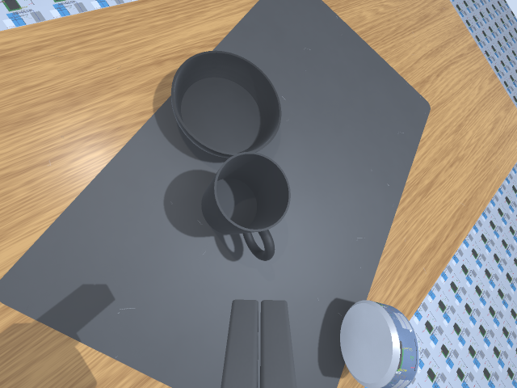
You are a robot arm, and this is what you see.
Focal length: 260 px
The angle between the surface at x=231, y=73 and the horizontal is 63°.
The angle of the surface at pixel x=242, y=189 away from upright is 90°.
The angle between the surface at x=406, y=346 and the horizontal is 10°.
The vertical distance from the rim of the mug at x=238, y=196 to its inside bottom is 0.074 m.
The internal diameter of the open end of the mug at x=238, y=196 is 0.070 m.
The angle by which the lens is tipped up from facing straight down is 25°.
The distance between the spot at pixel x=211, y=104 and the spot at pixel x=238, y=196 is 0.118 m.
